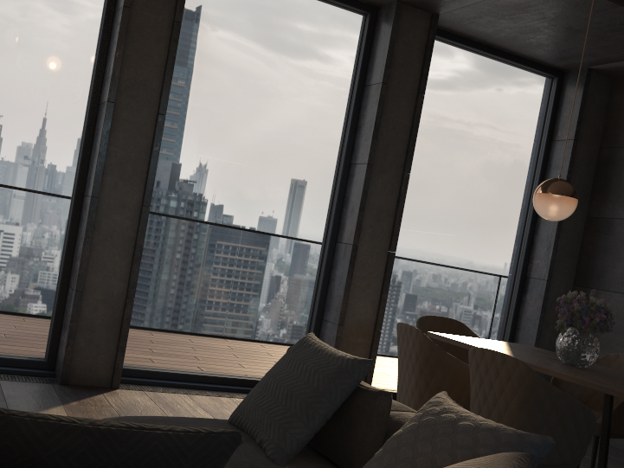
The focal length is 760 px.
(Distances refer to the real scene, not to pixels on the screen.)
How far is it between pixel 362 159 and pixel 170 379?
2117mm

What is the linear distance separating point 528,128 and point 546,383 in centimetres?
392

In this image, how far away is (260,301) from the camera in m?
5.64

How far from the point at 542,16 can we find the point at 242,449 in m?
4.07

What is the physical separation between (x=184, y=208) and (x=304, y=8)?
1708mm

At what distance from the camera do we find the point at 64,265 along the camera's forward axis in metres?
4.96

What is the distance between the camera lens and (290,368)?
9.52 ft

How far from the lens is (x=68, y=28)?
492 centimetres

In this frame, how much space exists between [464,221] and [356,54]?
1.66 meters

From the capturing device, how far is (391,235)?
579 centimetres

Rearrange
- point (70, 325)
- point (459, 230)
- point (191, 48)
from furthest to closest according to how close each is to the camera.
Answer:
point (459, 230) → point (191, 48) → point (70, 325)

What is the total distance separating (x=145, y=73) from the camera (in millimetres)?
4890

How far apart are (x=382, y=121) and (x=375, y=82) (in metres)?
0.30

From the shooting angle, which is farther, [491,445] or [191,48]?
[191,48]

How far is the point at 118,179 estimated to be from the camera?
4.85 metres

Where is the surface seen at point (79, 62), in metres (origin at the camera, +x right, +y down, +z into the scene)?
(-1.51, -1.11, 4.96)

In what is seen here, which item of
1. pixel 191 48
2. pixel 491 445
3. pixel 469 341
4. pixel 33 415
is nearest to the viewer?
pixel 33 415

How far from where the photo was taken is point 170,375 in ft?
17.5

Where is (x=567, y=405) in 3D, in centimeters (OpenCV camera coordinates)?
(106, 71, 318)

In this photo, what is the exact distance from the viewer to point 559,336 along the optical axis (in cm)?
398

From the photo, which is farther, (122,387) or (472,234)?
(472,234)

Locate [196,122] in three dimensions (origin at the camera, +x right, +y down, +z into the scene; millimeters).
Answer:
(-807, -774, 5337)

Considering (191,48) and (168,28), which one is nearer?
(168,28)
